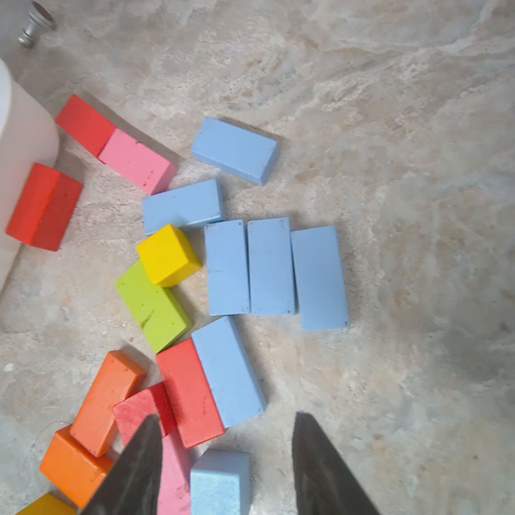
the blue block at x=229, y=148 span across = 1.3 inches.
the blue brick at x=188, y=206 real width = 1.2 inches.
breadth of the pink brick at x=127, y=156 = 1.1 inches.
